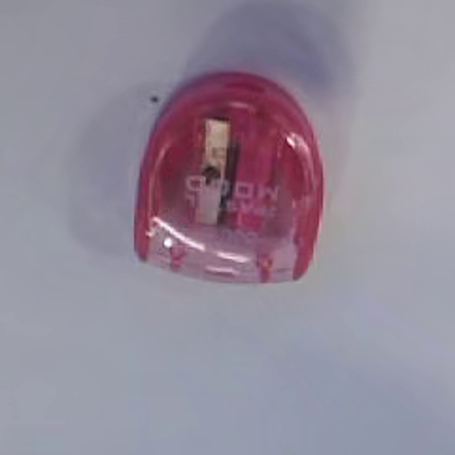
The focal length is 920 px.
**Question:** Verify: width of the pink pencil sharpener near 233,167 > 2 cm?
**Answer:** yes

